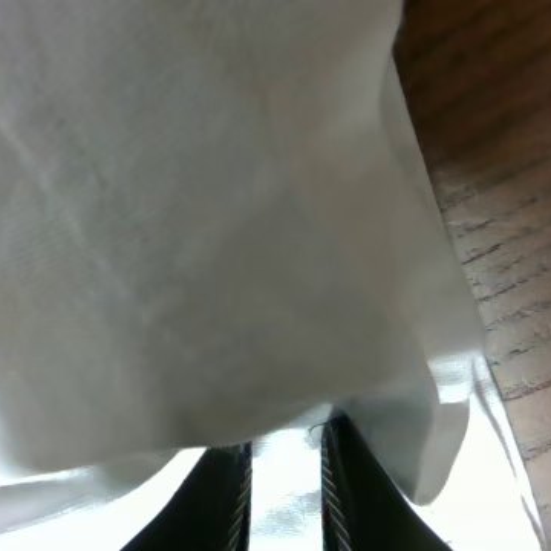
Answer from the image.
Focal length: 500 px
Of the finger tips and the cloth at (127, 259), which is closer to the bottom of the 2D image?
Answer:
the finger tips
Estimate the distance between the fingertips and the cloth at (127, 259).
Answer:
approx. 4.8 cm
